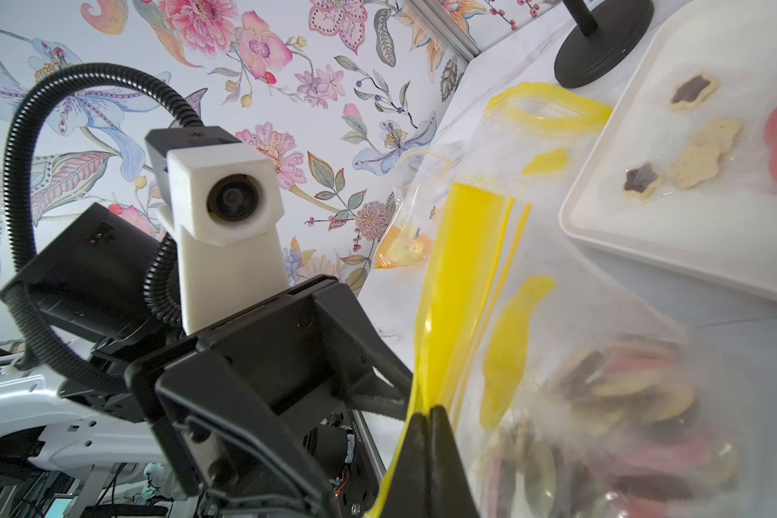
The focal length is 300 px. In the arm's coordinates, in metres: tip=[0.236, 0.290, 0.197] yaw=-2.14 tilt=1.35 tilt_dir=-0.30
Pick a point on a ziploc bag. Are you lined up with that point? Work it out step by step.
Ziploc bag: at (531, 142)
Where the gripper would land if lowered vertically: (651, 498)
Gap right in the picture ≈ 0.021 m, ignoring height (the point only appears left of the landing spot because of the viewpoint)
Gap up in the picture ≈ 0.362 m
Picture right, in the arm's axes = (cos(yaw), sin(yaw)) = (cos(-2.14), sin(-2.14)) = (-0.539, -0.842)
Picture up, in the arm's axes = (-sin(yaw), cos(yaw)) = (0.842, -0.539)
Move = gap right × picture right + gap up × picture up = 0.021 × (-0.539, -0.842) + 0.362 × (0.842, -0.539) = (0.293, -0.213) m
Target = tip + move = (0.236, 0.290) + (0.293, -0.213) = (0.529, 0.077) m
Length of the move = √(0.293² + (-0.213)²) = 0.362 m
Lined up (within 0.02 m)? 0.362 ≥ 0.02, so no
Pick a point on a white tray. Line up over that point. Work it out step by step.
White tray: at (748, 240)
Where the gripper would land if lowered vertically: (651, 498)
Gap right in the picture ≈ 0.108 m
Gap up in the picture ≈ 0.112 m
Picture right, in the arm's axes = (cos(yaw), sin(yaw)) = (cos(-2.14), sin(-2.14)) = (-0.539, -0.842)
Picture up, in the arm's axes = (-sin(yaw), cos(yaw)) = (0.842, -0.539)
Move = gap right × picture right + gap up × picture up = 0.108 × (-0.539, -0.842) + 0.112 × (0.842, -0.539) = (0.036, -0.151) m
Target = tip + move = (0.236, 0.290) + (0.036, -0.151) = (0.272, 0.139) m
Length of the move = √(0.036² + (-0.151)²) = 0.155 m
Lined up to begin with (within 0.02 m)? 0.155 ≥ 0.02, so no
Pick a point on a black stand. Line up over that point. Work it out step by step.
Black stand: at (610, 31)
Where the gripper would land if lowered vertically: (651, 498)
Gap right in the picture ≈ 0.151 m, ignoring height (the point only appears left of the landing spot because of the viewpoint)
Gap up in the picture ≈ 0.392 m
Picture right, in the arm's axes = (cos(yaw), sin(yaw)) = (cos(-2.14), sin(-2.14)) = (-0.539, -0.842)
Picture up, in the arm's axes = (-sin(yaw), cos(yaw)) = (0.842, -0.539)
Move = gap right × picture right + gap up × picture up = 0.151 × (-0.539, -0.842) + 0.392 × (0.842, -0.539) = (0.249, -0.338) m
Target = tip + move = (0.236, 0.290) + (0.249, -0.338) = (0.485, -0.048) m
Length of the move = √(0.249² + (-0.338)²) = 0.420 m
Lined up to begin with (within 0.02 m)? 0.420 ≥ 0.02, so no
